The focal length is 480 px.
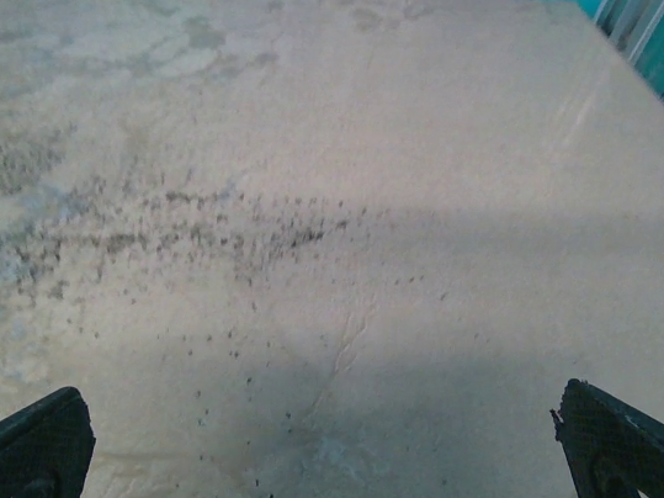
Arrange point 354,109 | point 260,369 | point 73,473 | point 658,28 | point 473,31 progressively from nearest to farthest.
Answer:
1. point 73,473
2. point 260,369
3. point 354,109
4. point 473,31
5. point 658,28

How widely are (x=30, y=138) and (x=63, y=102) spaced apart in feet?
0.11

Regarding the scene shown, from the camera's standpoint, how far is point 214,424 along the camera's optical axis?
16.3cm

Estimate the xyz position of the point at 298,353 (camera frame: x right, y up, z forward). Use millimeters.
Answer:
(-13, -40, 183)

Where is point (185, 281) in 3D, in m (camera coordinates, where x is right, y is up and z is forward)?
(-0.061, -0.014, 0.200)

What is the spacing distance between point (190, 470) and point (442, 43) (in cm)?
32.3

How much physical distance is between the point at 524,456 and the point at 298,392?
0.08 meters

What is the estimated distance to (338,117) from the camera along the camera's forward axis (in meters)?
0.28

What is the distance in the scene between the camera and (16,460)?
0.238 ft

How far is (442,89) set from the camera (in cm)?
31.3

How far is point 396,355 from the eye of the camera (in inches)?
7.37

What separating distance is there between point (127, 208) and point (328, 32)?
209 mm

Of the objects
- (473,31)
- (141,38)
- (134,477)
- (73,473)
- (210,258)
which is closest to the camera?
(73,473)

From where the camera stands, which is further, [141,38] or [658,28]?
[658,28]

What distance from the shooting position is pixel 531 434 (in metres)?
0.17

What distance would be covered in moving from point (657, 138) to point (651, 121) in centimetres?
1.8

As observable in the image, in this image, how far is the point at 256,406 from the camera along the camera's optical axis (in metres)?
0.17

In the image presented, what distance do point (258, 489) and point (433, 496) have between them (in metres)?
0.06

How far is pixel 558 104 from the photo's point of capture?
0.31 m

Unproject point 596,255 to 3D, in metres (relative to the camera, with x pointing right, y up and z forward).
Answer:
(0.125, -0.003, 0.231)

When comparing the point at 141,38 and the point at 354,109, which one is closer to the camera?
the point at 354,109

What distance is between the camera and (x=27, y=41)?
1.009 feet
